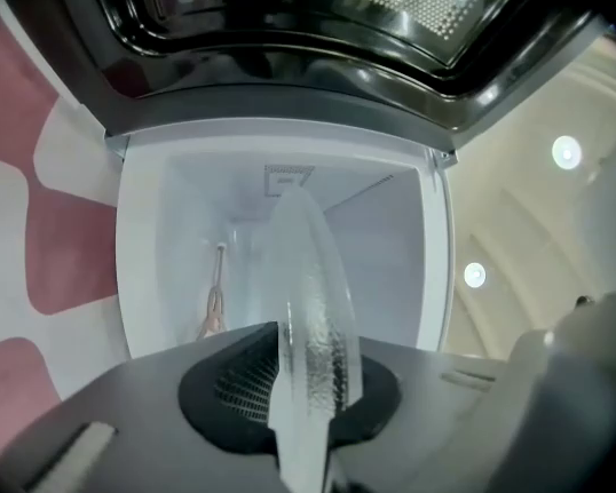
Input: what is distance of the spot at x=151, y=146 to the camera
[A] 55.4 centimeters [B] 28.0 centimeters [C] 14.1 centimeters [D] 7.1 centimeters
Output: D
Input: camera to the spot at x=389, y=249 distance pls
[A] 14.4 centimeters [B] 22.7 centimeters [C] 35.8 centimeters [D] 56.4 centimeters
Output: A
Input: depth from camera for the spot at x=393, y=299
[A] 14.0 centimeters [B] 7.9 centimeters
Output: A
Input: I'd like the distance from the camera to the spot at x=419, y=330.
[A] 11.1 centimeters [B] 6.2 centimeters
Output: A
Input: From the spot at x=393, y=299, how far is the spot at x=382, y=127?
[A] 13.0 centimeters [B] 6.9 centimeters
Output: A
Input: From this vantage point, how far off is the spot at x=218, y=343?
[A] 3.9 centimeters [B] 7.5 centimeters [C] 2.0 centimeters [D] 1.1 centimeters
Output: B
Input: If I drew a straight line from the spot at x=389, y=249 to the spot at x=245, y=389, how long would it be?
[A] 3.3 centimeters [B] 6.9 centimeters [C] 14.4 centimeters [D] 1.6 centimeters
Output: C
Input: Compute the depth of the spot at x=245, y=389 in camera coordinates.
[A] 25.8 centimeters [B] 13.5 centimeters [C] 49.5 centimeters [D] 7.0 centimeters
Output: D
